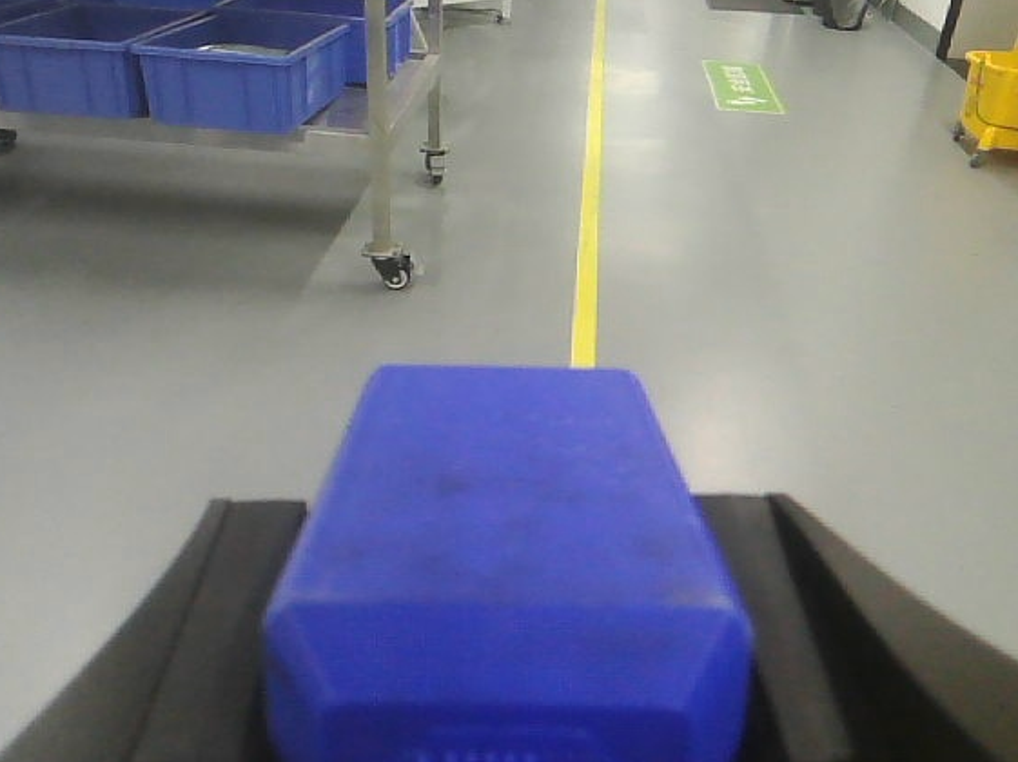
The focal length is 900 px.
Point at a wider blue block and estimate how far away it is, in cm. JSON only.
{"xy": [505, 601], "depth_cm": 7.5}
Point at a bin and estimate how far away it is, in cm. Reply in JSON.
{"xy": [234, 69], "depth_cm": 190.6}
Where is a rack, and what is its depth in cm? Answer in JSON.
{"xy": [367, 115], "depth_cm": 199.4}
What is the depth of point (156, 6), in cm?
245.4
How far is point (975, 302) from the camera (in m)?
2.250
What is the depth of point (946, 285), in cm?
231.3
